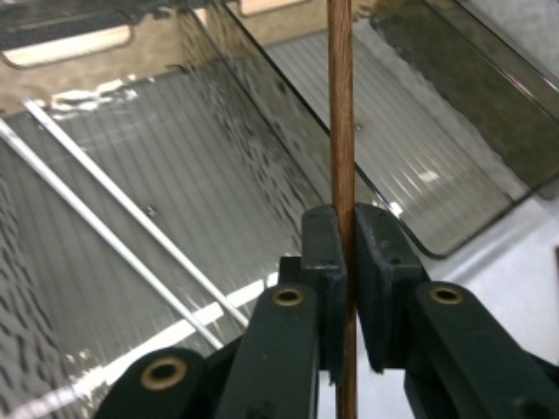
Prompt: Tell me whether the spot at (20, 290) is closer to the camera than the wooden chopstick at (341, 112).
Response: No.

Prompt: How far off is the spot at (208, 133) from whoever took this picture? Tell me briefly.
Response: Looks like 0.304 m.

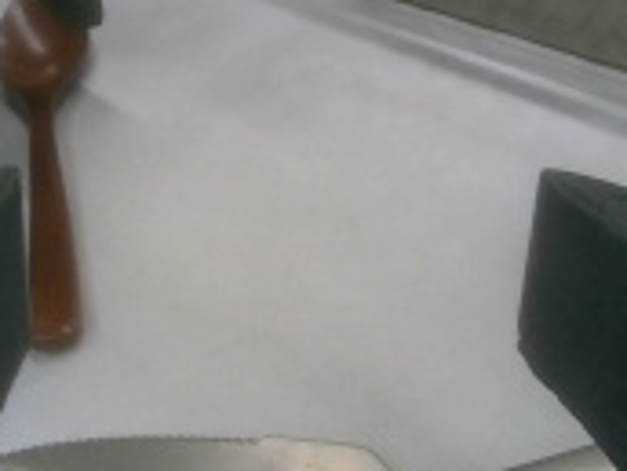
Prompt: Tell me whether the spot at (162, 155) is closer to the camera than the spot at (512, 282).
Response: No.

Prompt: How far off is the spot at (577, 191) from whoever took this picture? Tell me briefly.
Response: Looks like 0.096 m.

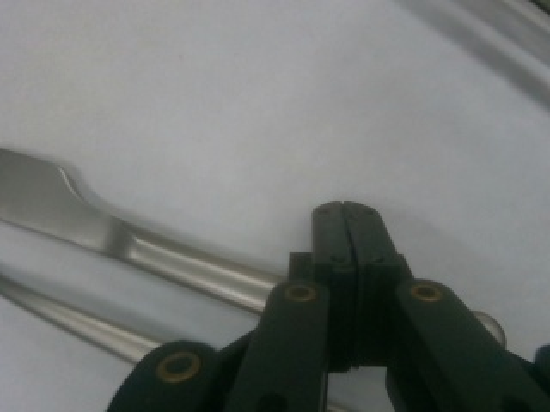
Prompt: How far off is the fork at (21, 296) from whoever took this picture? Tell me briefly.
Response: Looks like 0.120 m.

